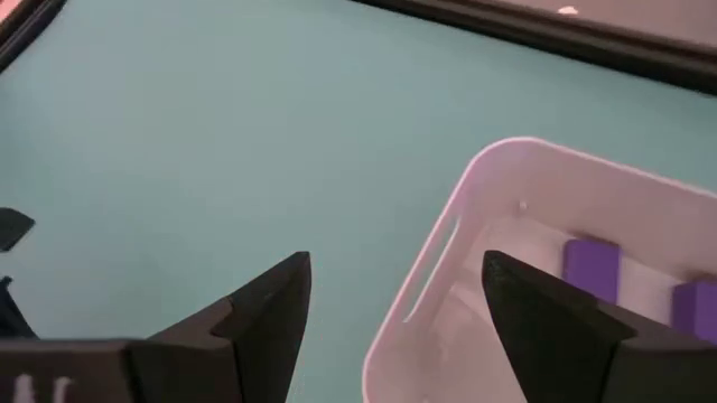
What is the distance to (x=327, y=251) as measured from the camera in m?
0.262

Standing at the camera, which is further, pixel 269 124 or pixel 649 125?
pixel 269 124

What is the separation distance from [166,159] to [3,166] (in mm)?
234

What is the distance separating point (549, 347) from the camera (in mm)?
74

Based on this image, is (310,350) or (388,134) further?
(388,134)

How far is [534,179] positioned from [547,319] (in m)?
0.127

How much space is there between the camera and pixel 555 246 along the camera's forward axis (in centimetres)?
21.6

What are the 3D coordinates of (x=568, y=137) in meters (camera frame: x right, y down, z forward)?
(0.139, -0.044, 0.240)

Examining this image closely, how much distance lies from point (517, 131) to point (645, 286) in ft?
0.394

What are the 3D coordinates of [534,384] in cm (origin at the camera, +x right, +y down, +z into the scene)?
(3.9, 4.0, 8.0)

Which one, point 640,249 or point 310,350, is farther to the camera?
point 310,350

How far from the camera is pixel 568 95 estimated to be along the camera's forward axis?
0.823 feet

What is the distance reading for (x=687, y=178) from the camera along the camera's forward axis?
0.688 feet

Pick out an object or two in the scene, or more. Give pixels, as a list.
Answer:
- clear tray (449, 242)

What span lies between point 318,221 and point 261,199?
56 millimetres

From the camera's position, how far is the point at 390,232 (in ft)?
0.832

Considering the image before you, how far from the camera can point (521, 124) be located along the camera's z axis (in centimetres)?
25.3

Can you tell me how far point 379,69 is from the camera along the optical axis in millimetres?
308
